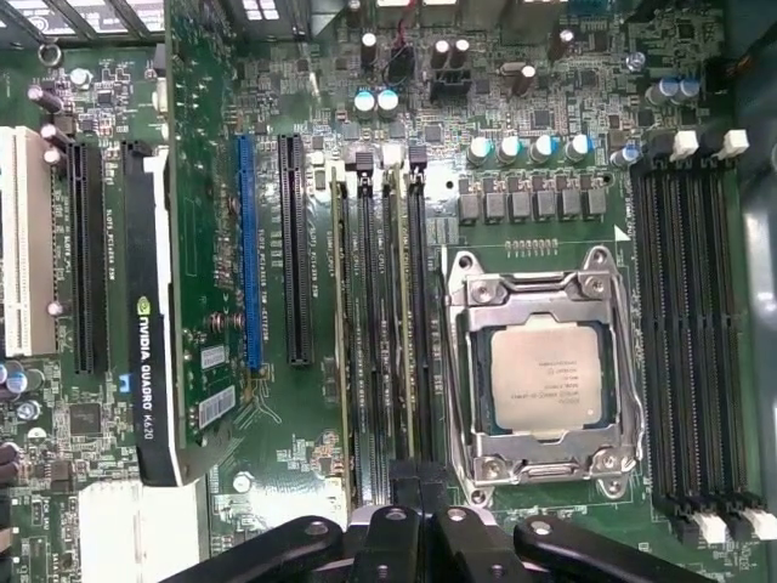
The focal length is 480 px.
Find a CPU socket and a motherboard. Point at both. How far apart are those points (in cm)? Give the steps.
CPU socket: pixel (543, 397), depth: about 18.8 cm
Motherboard: pixel (432, 233), depth: about 19.6 cm
Offset across the image: about 7.8 cm
Depth offset = 19.6 - 18.8 = 0.8 cm
Distance = sqrt(offset across the image^2 + depth offset^2) = sqrt(7.8^2 + 0.8^2) = 7.8 cm
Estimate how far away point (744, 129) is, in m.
0.20
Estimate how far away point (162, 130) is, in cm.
19.4
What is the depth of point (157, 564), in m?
0.18
